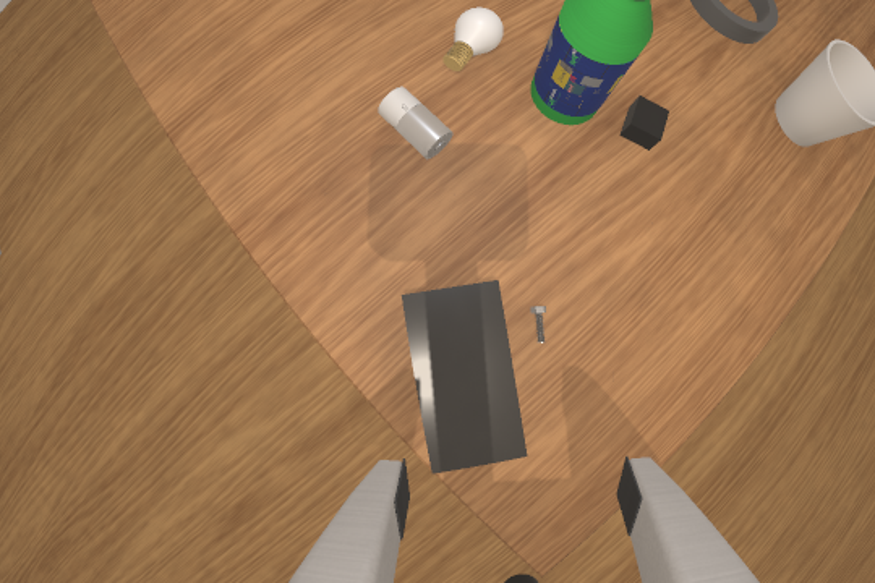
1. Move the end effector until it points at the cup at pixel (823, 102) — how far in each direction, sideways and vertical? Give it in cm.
27.0 right; 13.6 up
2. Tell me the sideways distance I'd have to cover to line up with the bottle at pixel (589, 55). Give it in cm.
5.1 right
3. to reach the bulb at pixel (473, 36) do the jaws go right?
No.
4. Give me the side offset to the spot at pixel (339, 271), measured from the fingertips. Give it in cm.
10.8 left
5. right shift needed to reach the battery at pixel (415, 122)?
No.
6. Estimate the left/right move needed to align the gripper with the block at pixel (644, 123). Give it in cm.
10.9 right
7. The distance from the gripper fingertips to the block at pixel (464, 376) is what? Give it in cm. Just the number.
14.2
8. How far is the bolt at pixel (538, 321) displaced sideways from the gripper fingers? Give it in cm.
2.7 right
